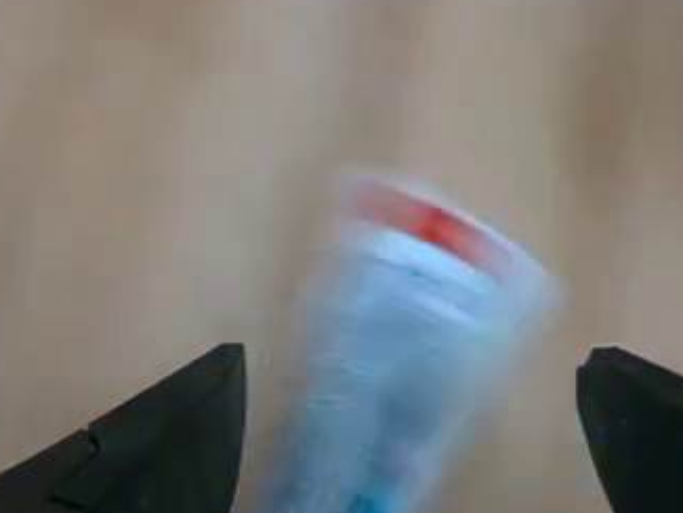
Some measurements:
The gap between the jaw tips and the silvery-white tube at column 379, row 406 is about 0.01 m.
